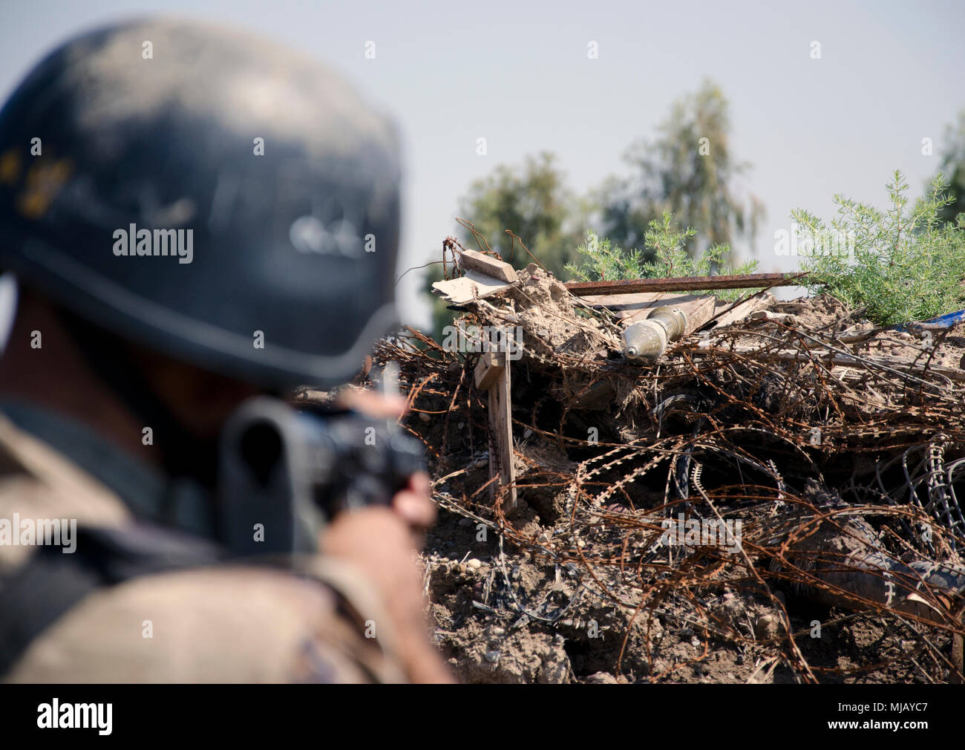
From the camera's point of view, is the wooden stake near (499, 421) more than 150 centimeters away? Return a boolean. True
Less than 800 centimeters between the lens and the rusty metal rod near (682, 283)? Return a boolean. True
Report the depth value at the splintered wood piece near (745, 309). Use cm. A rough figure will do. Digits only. 345
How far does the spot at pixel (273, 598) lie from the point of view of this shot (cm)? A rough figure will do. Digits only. 110
